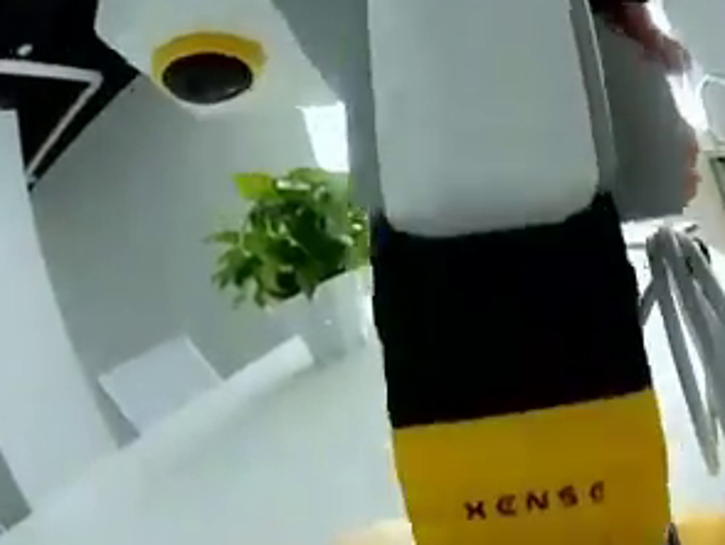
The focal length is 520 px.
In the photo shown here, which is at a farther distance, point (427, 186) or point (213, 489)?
point (213, 489)

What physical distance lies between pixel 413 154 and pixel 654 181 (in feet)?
0.119

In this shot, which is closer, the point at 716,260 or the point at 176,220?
the point at 716,260

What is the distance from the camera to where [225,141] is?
9.051 ft

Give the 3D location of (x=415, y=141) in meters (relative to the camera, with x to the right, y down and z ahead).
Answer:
(0.005, -0.013, 0.050)

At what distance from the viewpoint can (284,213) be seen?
0.885 meters

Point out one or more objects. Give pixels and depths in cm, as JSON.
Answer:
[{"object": "potted plant", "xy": [289, 235], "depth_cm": 87.3}]

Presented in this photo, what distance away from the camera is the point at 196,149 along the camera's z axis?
282.1 centimetres

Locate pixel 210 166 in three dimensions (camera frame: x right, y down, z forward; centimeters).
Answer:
(-87.6, -56.2, 279.8)

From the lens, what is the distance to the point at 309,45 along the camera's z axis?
111mm

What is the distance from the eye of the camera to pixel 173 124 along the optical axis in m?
2.860

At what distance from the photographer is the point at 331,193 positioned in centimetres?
90.5

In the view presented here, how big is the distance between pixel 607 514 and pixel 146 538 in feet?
1.631

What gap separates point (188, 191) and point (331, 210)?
7.309 feet

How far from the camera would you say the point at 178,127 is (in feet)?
9.350

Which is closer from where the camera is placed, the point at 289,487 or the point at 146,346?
the point at 289,487

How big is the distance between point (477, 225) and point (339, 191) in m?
0.875

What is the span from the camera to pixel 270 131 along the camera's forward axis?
2675 mm
